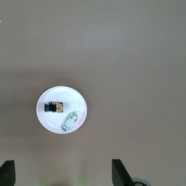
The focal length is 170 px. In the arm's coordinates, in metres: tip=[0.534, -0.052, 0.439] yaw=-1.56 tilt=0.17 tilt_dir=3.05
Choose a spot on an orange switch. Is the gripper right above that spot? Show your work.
Orange switch: at (53, 107)
Spot straight below the gripper: (72, 84)
Gap right in the image: about -0.067 m
Gap up in the image: about -0.078 m
Image right, in the arm's axes = (cos(yaw), sin(yaw)) = (cos(-1.56), sin(-1.56)) = (0.011, -1.000)
Image up, in the arm's axes = (-sin(yaw), cos(yaw)) = (1.000, 0.011)
Move = gap right * image right + gap up * image up = -0.067 * (0.011, -1.000) + (-0.078) * (1.000, 0.011) = (-0.079, 0.066) m
Target = tip + move = (0.534, -0.052) + (-0.079, 0.066) = (0.455, 0.014) m
Distance to move = sqrt((-0.079)^2 + 0.066^2) = 0.103 m
Lined up (within 0.02 m)? 0.103 >= 0.02, so no
